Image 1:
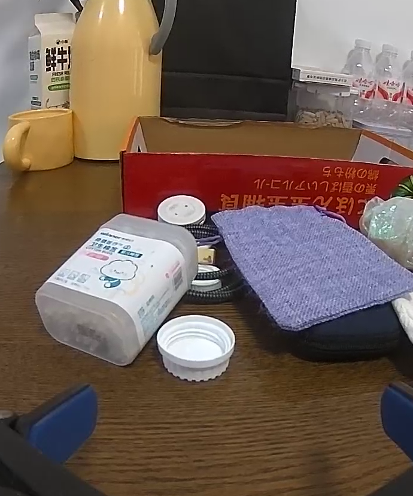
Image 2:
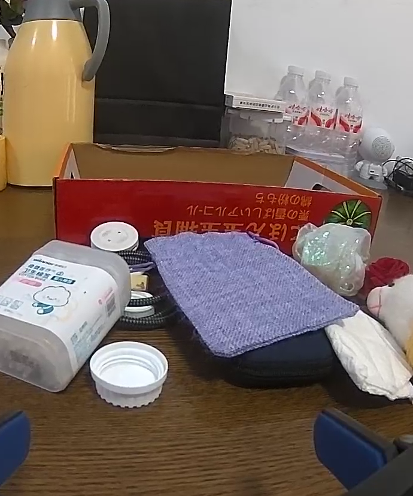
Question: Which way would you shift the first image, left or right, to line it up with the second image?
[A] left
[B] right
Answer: A

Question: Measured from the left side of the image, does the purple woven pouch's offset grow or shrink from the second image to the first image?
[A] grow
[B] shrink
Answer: A

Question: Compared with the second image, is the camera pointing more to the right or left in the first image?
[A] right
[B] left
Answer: B

